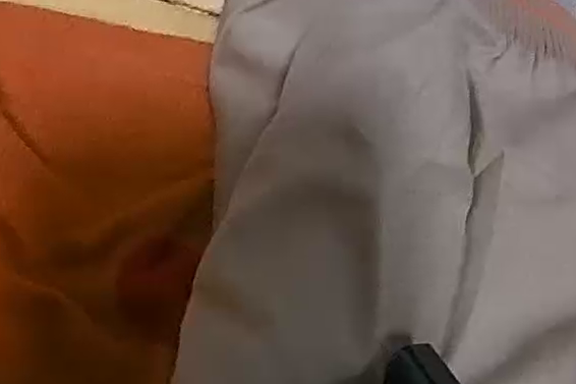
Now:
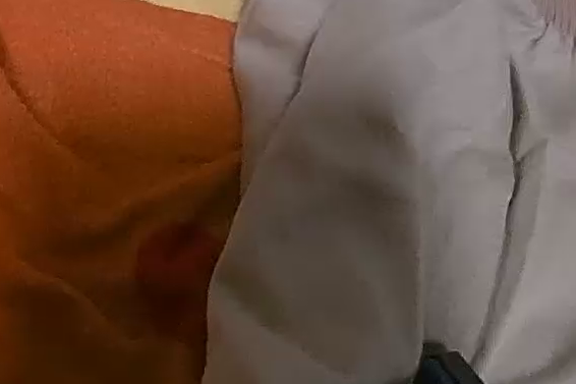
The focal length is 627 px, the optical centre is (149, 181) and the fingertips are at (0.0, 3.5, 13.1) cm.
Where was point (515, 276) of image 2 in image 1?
[476, 282]
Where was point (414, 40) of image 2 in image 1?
[381, 62]
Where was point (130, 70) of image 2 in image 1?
[112, 95]
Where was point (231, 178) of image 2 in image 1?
[206, 193]
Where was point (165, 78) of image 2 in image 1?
[145, 101]
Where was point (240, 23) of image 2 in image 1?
[216, 45]
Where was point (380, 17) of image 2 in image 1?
[348, 43]
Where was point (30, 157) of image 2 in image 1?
[21, 179]
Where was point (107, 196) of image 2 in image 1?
[93, 213]
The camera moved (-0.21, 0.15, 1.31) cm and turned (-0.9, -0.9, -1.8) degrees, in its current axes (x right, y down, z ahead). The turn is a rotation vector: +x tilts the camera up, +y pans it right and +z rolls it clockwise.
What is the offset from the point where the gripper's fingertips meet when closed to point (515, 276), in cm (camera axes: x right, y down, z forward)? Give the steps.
Same point in image 1: (476, 282)
Lens distortion: too large to triangulate
Estimated depth ≈ 12.0 cm
Right of the camera ≈ 8.1 cm
Down from the camera ≈ 2.1 cm
Offset = (right, down, depth) − fingertips = (8.1, 2.1, 12.0) − (0.0, 3.5, 13.1) = (8.1, -1.4, -1.1) cm
Is that point where the fingertips would close? no
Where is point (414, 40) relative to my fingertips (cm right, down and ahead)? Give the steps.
Same point in image 1: (381, 62)
Lens distortion: too large to triangulate
Estimated depth ≈ 14.8 cm
Right of the camera ≈ 6.8 cm
Down from the camera ≈ -3.6 cm
Offset = (right, down, depth) − fingertips = (6.8, -3.6, 14.8) − (0.0, 3.5, 13.1) = (6.8, -7.1, 1.7) cm
Is that point where the fingertips would close? no
